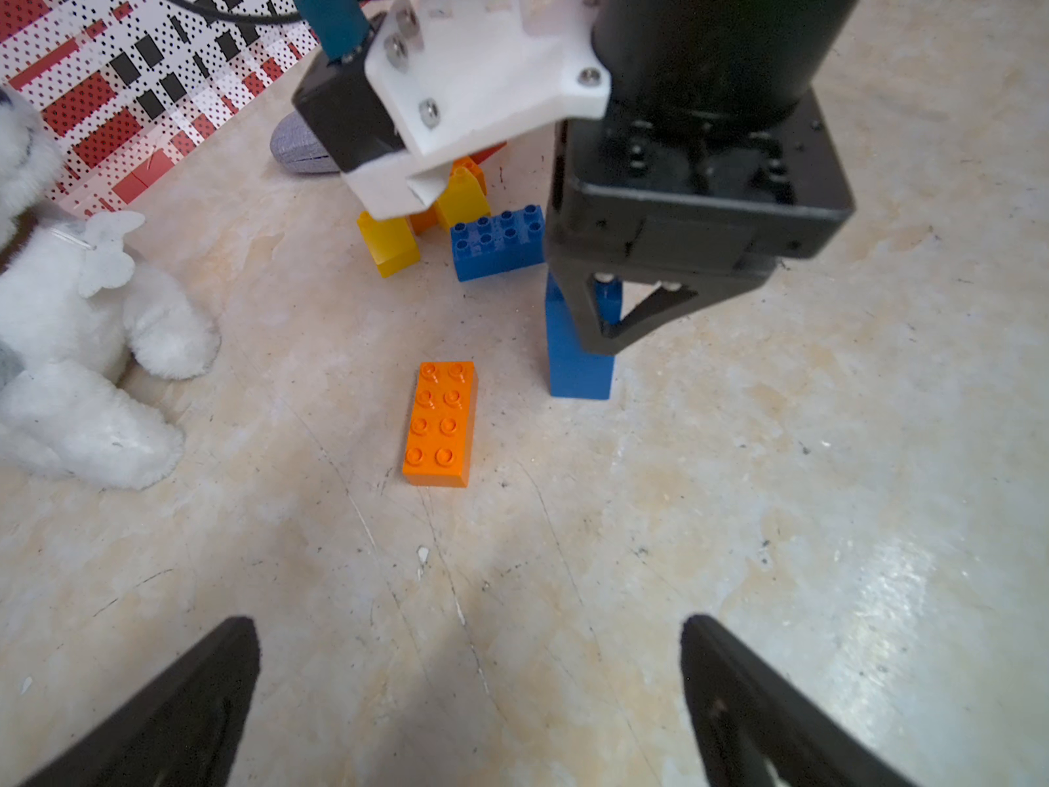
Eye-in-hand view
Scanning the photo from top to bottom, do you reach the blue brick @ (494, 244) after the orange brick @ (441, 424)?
No
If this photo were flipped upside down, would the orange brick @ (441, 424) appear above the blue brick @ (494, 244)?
Yes
